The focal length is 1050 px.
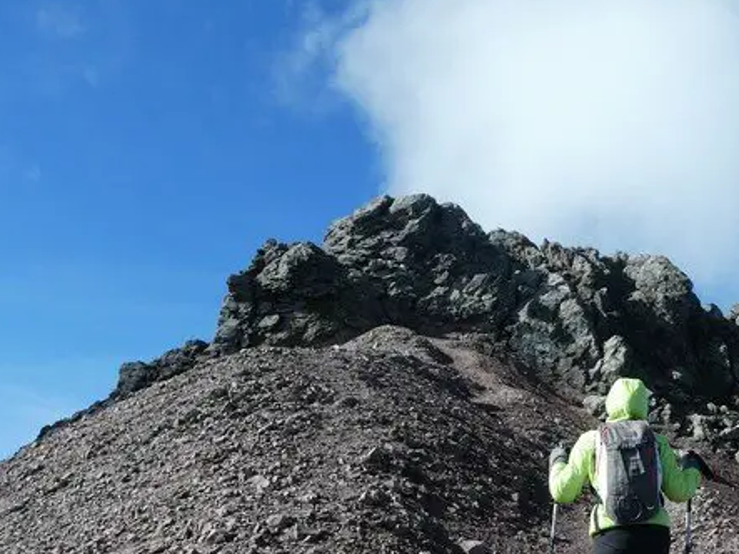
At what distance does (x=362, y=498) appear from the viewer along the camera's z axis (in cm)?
1723

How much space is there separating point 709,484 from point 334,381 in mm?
8970

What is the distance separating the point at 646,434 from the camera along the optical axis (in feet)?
33.2

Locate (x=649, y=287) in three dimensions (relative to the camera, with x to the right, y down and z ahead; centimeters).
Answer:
(1031, 36, 3793)

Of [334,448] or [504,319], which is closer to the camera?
[334,448]

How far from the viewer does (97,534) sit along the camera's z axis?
738 inches

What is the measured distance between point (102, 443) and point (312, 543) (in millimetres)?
11438

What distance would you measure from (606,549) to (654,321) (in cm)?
2736

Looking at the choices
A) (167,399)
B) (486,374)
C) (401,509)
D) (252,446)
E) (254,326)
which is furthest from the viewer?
(254,326)

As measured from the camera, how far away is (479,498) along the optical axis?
1893cm

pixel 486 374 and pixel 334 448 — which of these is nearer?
pixel 334 448

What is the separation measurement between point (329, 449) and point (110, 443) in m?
7.42

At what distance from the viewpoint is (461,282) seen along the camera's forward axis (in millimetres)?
39244

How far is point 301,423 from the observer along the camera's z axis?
21.5 meters

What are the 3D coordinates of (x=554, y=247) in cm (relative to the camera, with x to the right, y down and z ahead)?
(721, -114, 4072)

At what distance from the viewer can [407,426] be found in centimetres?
2164

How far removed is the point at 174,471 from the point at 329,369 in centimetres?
625

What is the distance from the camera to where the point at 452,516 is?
58.3 ft

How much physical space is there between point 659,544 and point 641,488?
59 cm

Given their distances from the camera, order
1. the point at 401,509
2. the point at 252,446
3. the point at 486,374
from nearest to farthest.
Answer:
the point at 401,509 → the point at 252,446 → the point at 486,374

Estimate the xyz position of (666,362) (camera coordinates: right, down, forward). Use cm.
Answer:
(1001, 287, 3448)

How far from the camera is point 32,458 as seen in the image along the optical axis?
28.2 m
